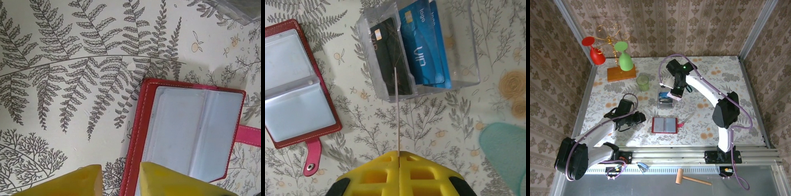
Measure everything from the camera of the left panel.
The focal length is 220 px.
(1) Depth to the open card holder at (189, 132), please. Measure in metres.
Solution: 0.192 metres.
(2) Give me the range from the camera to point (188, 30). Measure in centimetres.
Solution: 17.6 centimetres.
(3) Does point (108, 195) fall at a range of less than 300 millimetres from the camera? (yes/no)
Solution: Yes.
